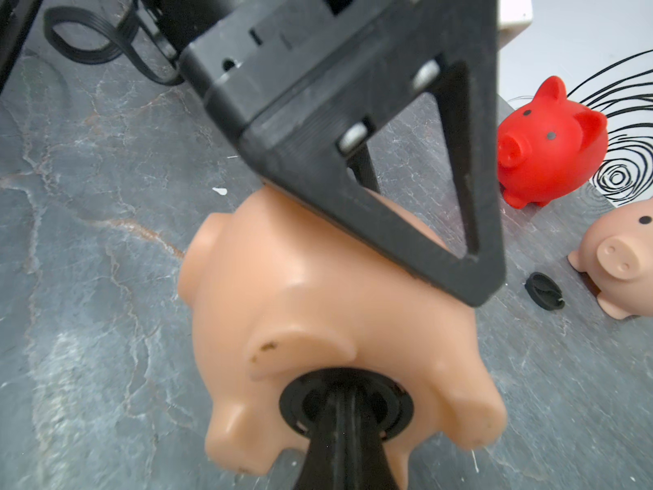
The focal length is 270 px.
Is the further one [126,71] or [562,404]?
[126,71]

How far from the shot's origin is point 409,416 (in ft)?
0.286

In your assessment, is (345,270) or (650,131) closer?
(345,270)

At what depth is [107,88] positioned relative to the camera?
246 millimetres

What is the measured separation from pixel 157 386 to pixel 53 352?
49 mm

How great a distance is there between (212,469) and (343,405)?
8.7 cm

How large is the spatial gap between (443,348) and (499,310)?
0.186m

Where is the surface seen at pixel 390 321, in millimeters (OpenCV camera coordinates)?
(18, 20, 75)

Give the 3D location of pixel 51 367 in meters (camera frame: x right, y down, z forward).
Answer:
(-0.124, 0.052, 0.133)

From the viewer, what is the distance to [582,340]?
22.7cm

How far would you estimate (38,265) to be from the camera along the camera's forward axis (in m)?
0.155

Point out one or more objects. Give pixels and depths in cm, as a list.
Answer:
- belly plug (294,403): 8.8 cm

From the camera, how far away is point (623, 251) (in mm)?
220

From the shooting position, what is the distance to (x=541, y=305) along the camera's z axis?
23.6 cm

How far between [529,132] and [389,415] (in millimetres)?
308

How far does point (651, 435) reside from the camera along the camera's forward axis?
19.1 cm

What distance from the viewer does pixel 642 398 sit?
0.685 ft

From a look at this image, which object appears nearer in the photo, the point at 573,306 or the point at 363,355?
the point at 363,355
